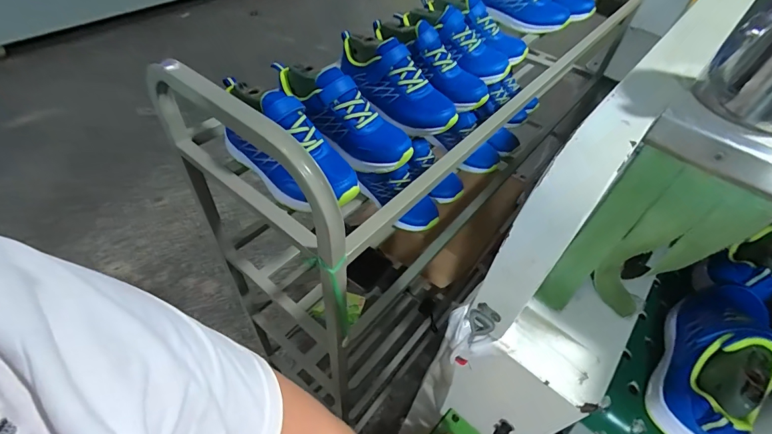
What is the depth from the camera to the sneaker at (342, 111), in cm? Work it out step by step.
Opposite edges: (276, 62), (386, 172)
Physical size across the line of sight ≈ 19.1 cm
Size in pixels = √((386 − 276)² + (172 − 62)²) = 156 px
Focal length ≈ 380 px
Distance = focal length × physical size / size in pixels = 380 × 19.1 / 156 = 46.5 cm
